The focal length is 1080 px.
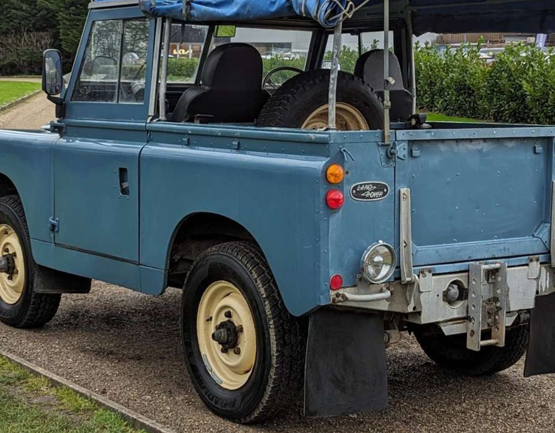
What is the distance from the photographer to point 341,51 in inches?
285

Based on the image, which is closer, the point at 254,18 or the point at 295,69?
the point at 254,18

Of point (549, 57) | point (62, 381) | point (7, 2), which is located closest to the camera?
point (62, 381)

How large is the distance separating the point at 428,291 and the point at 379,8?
7.68 ft

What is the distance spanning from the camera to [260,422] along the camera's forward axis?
5403mm

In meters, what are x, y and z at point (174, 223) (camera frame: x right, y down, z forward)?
(-0.55, 0.04, 5.77)

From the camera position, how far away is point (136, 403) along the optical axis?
5.89m

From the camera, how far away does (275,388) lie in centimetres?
520

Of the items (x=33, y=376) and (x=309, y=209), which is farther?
(x=33, y=376)

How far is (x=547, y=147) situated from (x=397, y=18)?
1.85m

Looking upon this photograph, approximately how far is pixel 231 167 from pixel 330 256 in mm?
806

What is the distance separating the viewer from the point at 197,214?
18.6 ft

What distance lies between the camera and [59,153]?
686 cm

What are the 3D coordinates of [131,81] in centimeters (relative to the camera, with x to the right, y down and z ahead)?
(-88, -81, 652)

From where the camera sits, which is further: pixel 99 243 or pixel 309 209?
pixel 99 243

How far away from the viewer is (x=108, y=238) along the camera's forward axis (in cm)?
639

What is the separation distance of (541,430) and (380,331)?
3.39ft

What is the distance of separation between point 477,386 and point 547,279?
1000mm

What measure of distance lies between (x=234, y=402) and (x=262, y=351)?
390 millimetres

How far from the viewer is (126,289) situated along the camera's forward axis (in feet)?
29.5

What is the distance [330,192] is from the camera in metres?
4.76

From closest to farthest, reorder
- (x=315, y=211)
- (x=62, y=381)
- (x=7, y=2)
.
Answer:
(x=315, y=211)
(x=62, y=381)
(x=7, y=2)

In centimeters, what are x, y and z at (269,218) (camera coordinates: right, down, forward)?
(-4, 1, 507)
